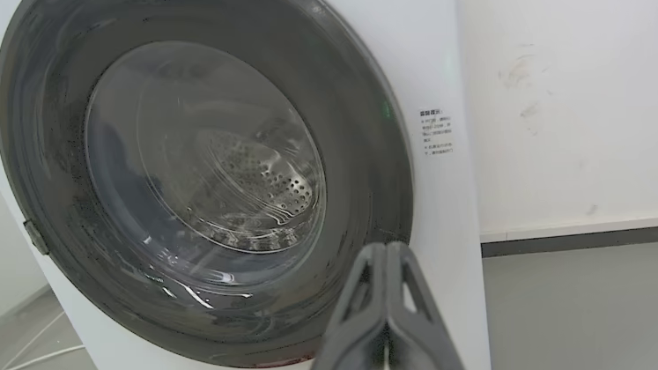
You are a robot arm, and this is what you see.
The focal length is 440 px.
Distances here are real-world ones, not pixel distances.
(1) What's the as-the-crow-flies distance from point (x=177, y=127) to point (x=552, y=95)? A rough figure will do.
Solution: roughly 790 mm
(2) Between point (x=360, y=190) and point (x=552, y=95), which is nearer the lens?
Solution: Point (x=360, y=190) is closer.
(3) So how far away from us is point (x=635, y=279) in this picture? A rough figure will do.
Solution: Roughly 874 mm.
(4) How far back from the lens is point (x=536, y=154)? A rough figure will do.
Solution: Point (x=536, y=154) sits about 993 mm away.
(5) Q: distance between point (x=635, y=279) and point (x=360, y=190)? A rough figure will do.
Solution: The distance is about 804 mm.
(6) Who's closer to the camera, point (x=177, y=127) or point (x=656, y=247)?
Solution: It looks like point (x=177, y=127) is nearer.
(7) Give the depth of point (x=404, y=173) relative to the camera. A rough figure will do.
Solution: Around 411 mm.
